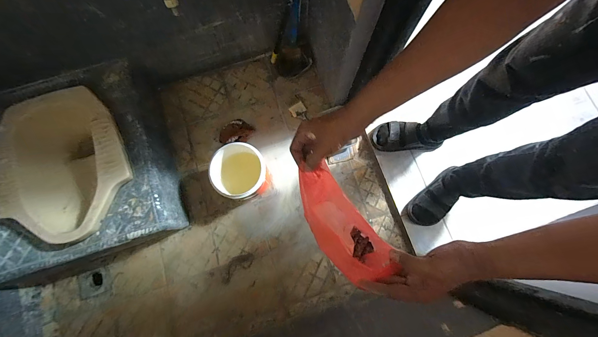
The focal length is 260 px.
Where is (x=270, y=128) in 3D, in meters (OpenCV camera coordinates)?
(-0.115, -0.163, 1.046)

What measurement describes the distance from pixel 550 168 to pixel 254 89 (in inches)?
38.00

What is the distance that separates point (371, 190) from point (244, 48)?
2.508 ft

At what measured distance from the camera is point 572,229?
0.32 meters

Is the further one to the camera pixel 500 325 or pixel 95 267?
pixel 95 267

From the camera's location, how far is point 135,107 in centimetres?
91.4

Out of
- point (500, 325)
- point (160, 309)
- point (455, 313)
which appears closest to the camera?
point (500, 325)

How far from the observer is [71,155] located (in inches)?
32.65

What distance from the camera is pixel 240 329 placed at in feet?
2.91

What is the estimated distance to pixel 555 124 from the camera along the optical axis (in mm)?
1088

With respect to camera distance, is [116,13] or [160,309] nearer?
[116,13]

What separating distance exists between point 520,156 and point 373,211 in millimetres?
483

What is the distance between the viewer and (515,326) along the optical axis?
17.67 inches

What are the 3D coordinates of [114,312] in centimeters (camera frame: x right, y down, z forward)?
(-65.1, 50.8, 90.3)

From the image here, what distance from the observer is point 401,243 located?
3.138ft

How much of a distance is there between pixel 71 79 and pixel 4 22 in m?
0.20

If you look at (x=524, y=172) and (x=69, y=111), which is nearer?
(x=524, y=172)

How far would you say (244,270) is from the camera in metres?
0.95

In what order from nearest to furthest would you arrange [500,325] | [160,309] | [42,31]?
[500,325]
[42,31]
[160,309]

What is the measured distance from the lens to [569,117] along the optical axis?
3.483ft

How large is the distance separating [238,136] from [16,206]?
2.274ft

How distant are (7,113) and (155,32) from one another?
510 millimetres

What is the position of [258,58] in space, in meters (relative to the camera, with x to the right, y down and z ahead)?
(-0.174, -0.466, 1.089)
